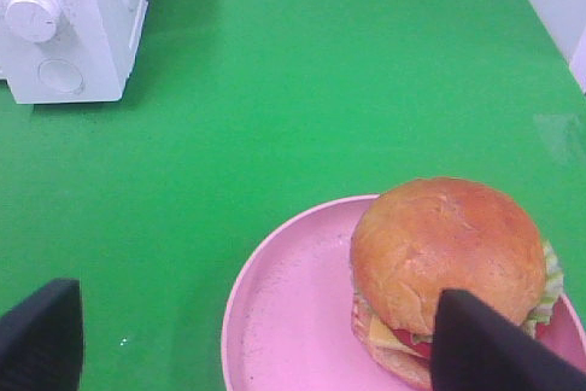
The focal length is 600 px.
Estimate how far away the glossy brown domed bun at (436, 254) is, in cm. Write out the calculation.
Real span ≈ 9.8 cm
Edges: (351, 265), (541, 242)
Span in the image = √((541 − 351)² + (265 − 242)²) = 191 px
Distance = focal length × real span ÷ span in the image = 600 × 9.8 ÷ 191 = 30.8 cm
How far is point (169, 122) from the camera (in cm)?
51.0
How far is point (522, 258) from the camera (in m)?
0.30
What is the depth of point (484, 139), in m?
0.48
